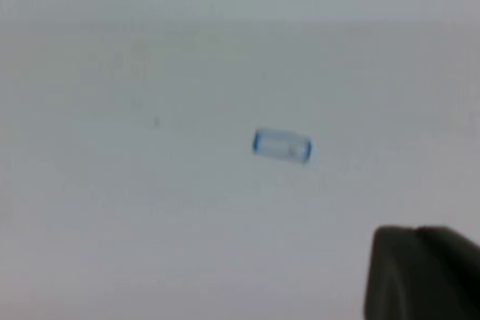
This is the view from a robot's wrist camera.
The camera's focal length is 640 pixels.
The true length of the small blue-edged rectangular label, not its pixel size, is 41 millimeters.
Along the camera's viewing axis, the small blue-edged rectangular label is 449 millimeters out.
